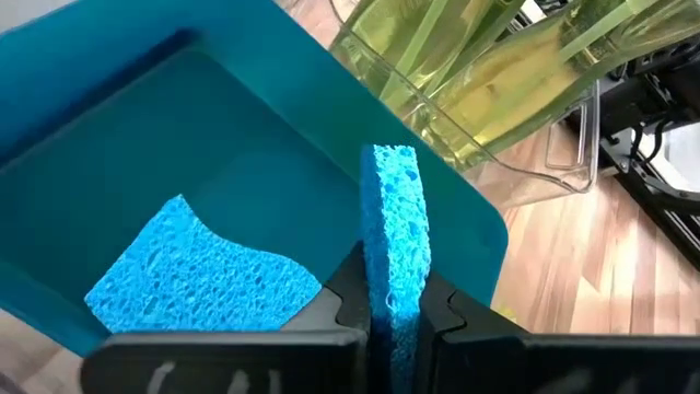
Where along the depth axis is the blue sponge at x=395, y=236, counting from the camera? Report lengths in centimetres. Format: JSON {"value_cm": 8.2}
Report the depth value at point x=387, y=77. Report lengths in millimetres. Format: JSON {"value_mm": 223}
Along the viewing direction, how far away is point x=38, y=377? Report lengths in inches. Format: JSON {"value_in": 6.0}
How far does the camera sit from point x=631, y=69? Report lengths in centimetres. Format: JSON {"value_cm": 43.1}
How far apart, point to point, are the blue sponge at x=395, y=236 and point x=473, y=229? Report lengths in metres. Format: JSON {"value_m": 0.183}
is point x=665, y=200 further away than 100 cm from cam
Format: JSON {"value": false}
